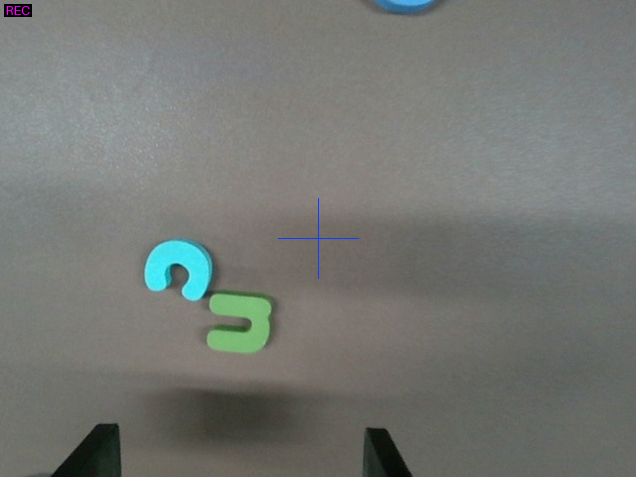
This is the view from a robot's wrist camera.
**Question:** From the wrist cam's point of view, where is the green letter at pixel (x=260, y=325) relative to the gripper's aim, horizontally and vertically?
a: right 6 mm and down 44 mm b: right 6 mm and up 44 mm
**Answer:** b: right 6 mm and up 44 mm

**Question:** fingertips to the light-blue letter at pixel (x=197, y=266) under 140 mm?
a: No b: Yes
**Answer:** b: Yes

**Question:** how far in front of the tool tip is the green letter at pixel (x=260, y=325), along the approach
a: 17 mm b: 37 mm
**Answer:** a: 17 mm

